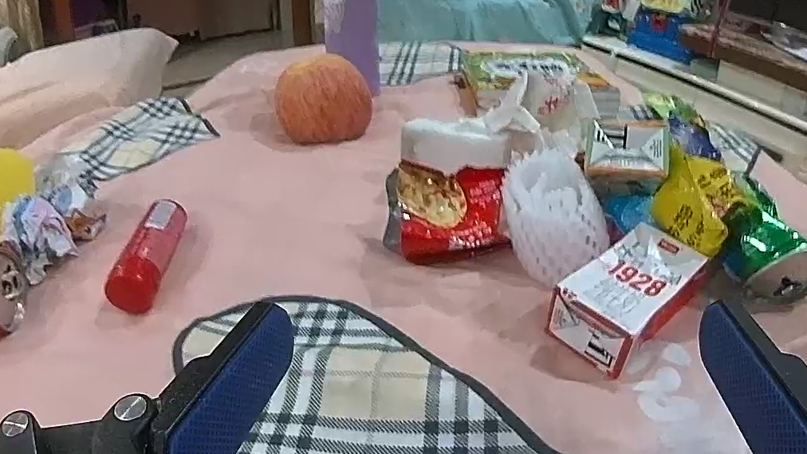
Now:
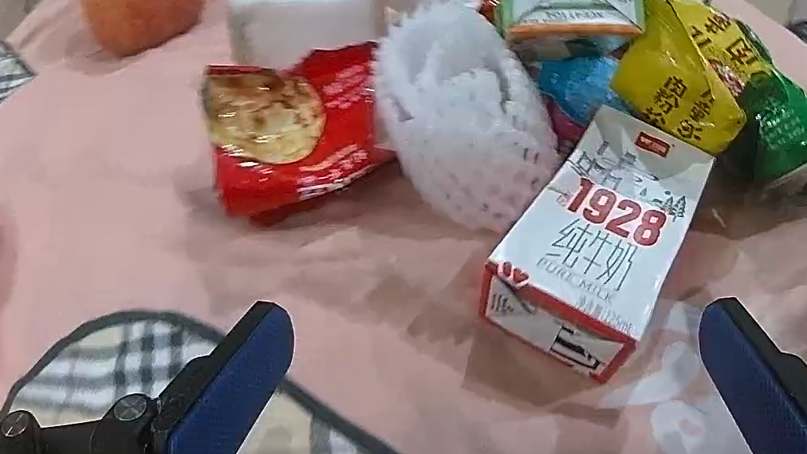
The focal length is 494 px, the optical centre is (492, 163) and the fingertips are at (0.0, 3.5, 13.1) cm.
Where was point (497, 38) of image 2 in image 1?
[581, 175]
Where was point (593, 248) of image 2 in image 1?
[618, 292]
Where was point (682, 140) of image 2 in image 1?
[688, 245]
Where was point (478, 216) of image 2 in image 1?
[555, 278]
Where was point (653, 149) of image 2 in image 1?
[668, 249]
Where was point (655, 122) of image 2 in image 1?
[673, 234]
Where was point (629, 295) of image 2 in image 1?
[634, 315]
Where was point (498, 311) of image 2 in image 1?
[557, 324]
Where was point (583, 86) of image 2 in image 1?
[633, 212]
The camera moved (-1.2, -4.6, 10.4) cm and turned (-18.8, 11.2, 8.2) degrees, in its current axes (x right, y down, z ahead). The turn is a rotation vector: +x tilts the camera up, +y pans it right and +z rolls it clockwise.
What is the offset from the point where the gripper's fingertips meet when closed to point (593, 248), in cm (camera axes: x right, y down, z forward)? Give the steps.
Match in image 1: (618, 292)
Lens distortion: small
Corrected for the turn = (618, 292) rotated by (18.8, -11.2, -8.2) degrees = (521, 114)
Disparity in y = 114 − 248 = -134 px
Pixels from centre = 114 − 163 = -49 px
Depth = (focal length × move down − pixels from centre × move ahead) ÷ disparity = (494 × (-4.6) − (-49) × 10.4) ÷ (-134) = (-2272.4 − (-509.6)) ÷ (-134) = -1762.8 ÷ (-134) = 13.2 cm
Right of the camera = (x − centre x) × depth ÷ focal length = (593 − 492) × 13.2 ÷ 494 = 2.7 cm
Down from the camera = (y − centre y) × depth ÷ focal length = (248 − 163) × 13.2 ÷ 494 = 2.3 cm
From the fingertips = (right, down, depth) − fingertips = (2.7, 2.3, 13.2) − (0.0, 3.5, 13.1) = (2.7, -1.2, 0.1) cm
Would closing now pinch that exact spot? maybe
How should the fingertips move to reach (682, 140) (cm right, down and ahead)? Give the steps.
Match in image 1: (688, 245)
Lens distortion: too large to triangulate
Depth ≈ 17.0 cm
Right of the camera ≈ 6.9 cm
Down from the camera ≈ -0.8 cm
From the fingertips = (right, down, depth) − fingertips = (6.9, -0.8, 17.0) − (0.0, 3.5, 13.1) = (6.9, -4.3, 3.9) cm
Would closing now pinch that exact spot? no
